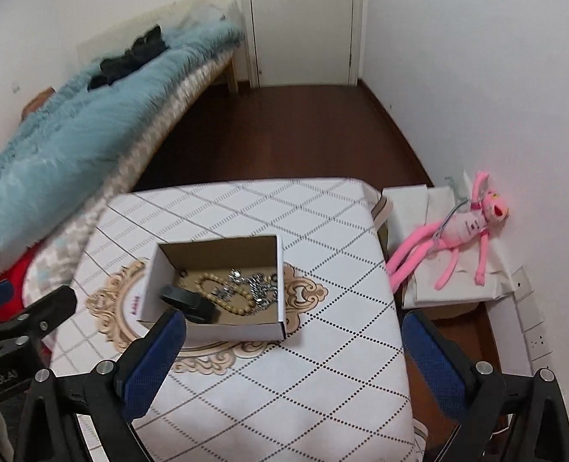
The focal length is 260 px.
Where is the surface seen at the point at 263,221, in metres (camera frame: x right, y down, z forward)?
(-0.035, -0.015, 0.442)

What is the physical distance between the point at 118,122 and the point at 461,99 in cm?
109.2

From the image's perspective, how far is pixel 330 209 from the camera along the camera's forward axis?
45.2 centimetres

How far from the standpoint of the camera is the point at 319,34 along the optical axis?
1.620m

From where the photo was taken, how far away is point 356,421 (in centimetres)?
23.9

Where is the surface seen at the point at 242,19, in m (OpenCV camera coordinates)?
(-0.339, -1.625, 1.496)

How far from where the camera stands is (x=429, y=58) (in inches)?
32.45

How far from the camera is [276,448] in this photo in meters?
0.224

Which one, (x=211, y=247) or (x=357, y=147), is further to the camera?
(x=357, y=147)

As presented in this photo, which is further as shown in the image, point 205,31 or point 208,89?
point 208,89

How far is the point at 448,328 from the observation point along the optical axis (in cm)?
68.7

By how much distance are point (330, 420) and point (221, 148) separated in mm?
1408

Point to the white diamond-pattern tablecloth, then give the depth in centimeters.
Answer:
(316, 372), 28.3 centimeters

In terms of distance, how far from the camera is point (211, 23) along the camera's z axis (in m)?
1.311

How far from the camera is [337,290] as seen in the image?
0.354 m

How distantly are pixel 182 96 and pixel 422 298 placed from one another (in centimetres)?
114.1

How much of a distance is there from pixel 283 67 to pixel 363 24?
0.771m

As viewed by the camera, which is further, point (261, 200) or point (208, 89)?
point (208, 89)
